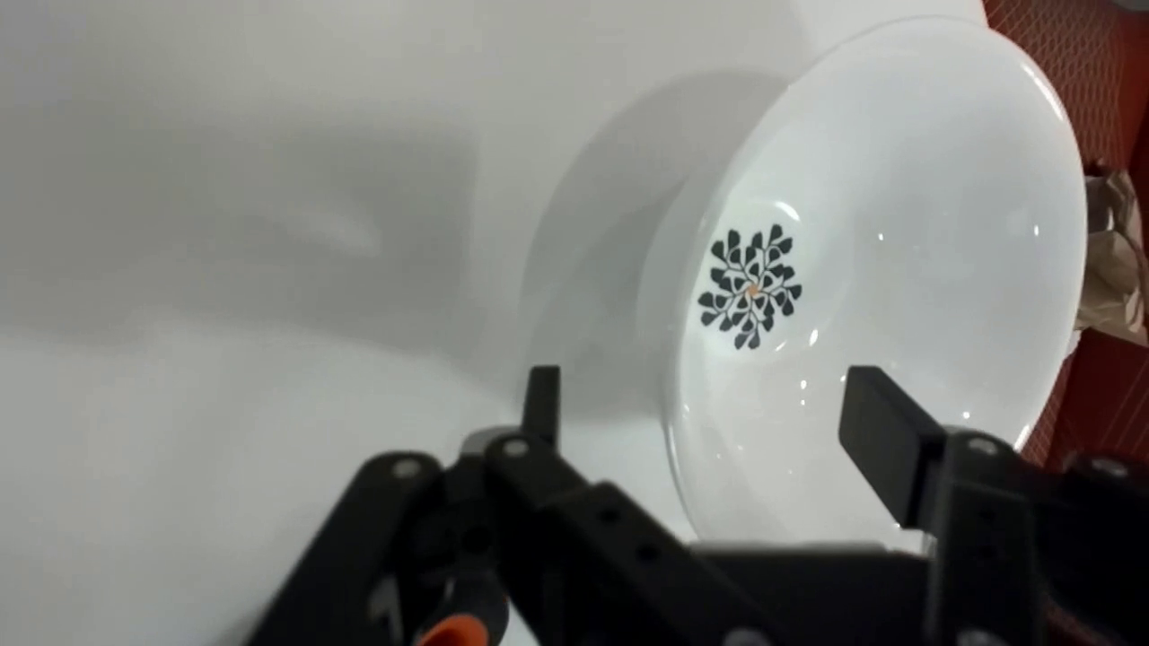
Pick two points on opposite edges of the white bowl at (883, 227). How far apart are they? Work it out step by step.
True span ≈ 13.3 cm
Edge pixels: (644, 273), (1079, 286)
Span in pixels = √((1079 - 644)² + (286 - 273)²) = 435 px
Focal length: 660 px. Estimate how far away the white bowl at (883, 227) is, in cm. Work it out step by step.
Distance from the camera = focal length × true span / span in pixels = 660 × 13.3 / 435 = 20.2 cm
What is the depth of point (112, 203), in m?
0.137
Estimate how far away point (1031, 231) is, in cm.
19.8
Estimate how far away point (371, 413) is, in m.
0.173
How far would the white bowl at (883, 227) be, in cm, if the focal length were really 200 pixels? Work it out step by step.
Distance from the camera = focal length × true span / span in pixels = 200 × 13.3 / 435 = 6.1 cm
